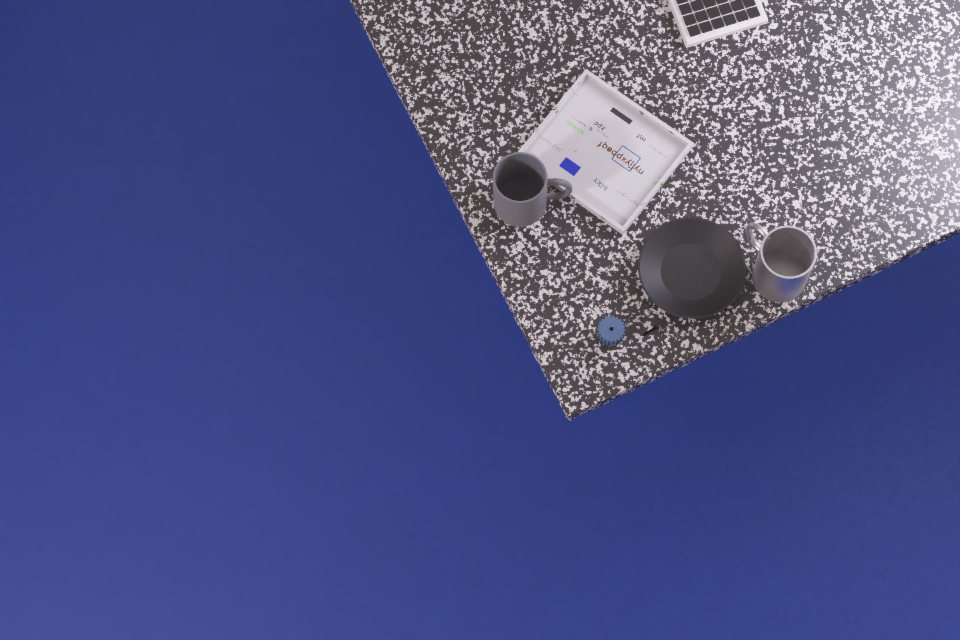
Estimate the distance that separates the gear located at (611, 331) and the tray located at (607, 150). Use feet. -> 0.9 feet
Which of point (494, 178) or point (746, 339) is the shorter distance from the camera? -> point (494, 178)
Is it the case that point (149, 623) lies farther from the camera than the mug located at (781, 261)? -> yes
